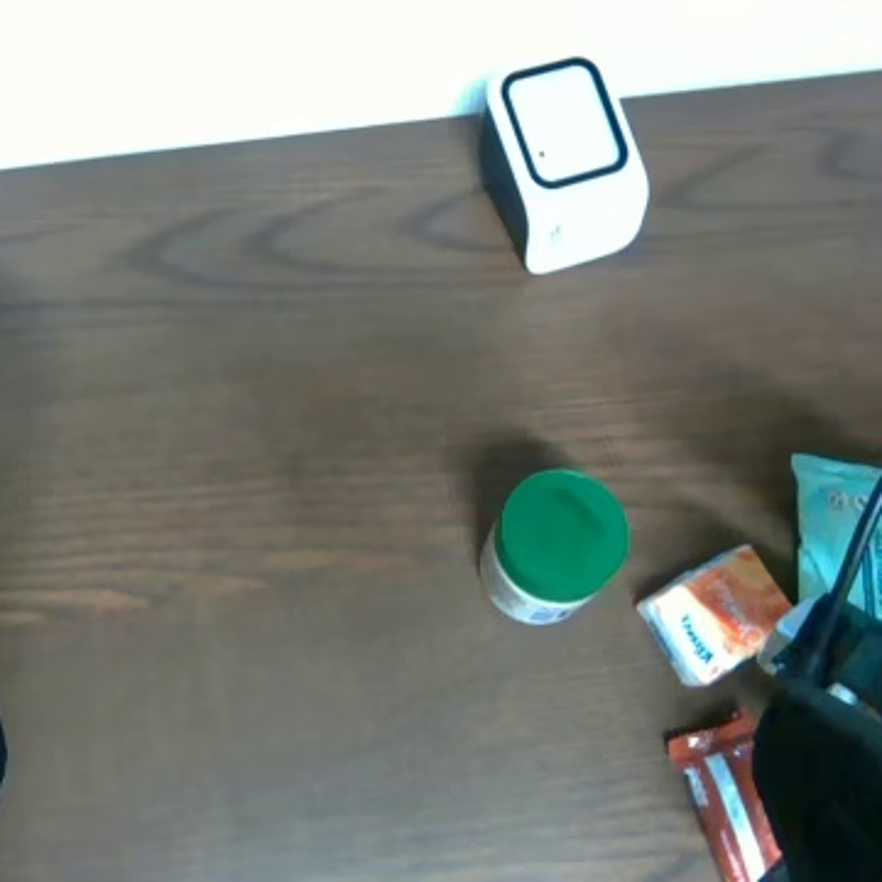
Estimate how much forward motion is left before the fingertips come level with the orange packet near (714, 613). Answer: about 285 millimetres
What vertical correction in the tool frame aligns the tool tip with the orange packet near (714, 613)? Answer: down: 209 millimetres
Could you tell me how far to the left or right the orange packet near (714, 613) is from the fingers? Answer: right: 190 millimetres
